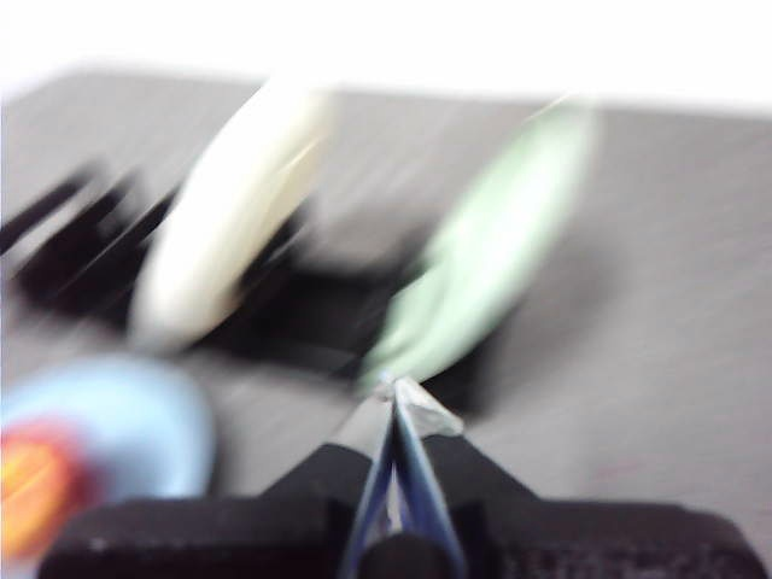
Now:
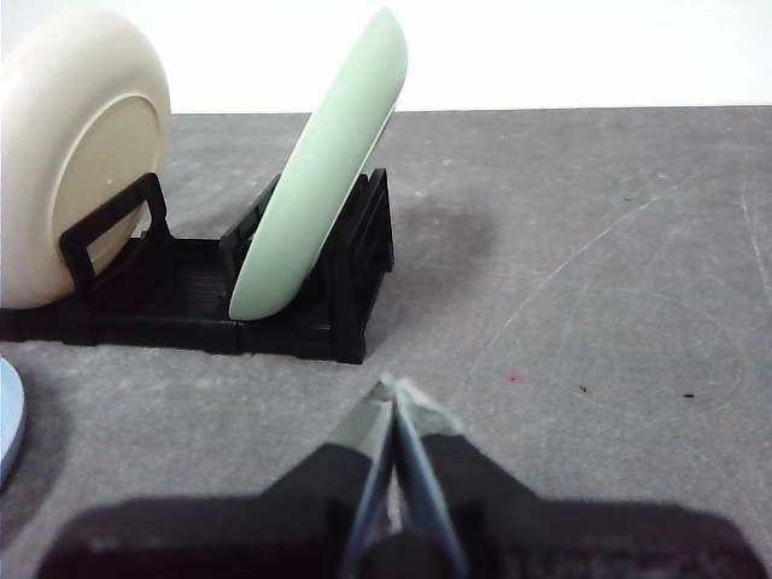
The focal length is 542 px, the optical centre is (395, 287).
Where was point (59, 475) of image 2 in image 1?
hidden
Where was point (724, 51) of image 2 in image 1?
out of view
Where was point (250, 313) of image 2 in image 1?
hidden
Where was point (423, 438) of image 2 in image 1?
on the gripper
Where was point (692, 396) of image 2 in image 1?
out of view
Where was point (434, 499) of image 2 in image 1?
on the gripper
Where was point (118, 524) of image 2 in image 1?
on the gripper
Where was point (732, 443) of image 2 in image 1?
out of view
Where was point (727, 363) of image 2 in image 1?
out of view
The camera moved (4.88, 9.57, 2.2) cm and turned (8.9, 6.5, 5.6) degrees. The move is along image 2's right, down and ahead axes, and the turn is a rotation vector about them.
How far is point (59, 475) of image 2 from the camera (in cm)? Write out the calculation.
In image 1: hidden, so can't triangulate
Depth by eye ≈ 26.9 cm
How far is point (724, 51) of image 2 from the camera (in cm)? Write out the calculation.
In image 1: out of view, so can't triangulate
Depth by eye ≈ 63.6 cm
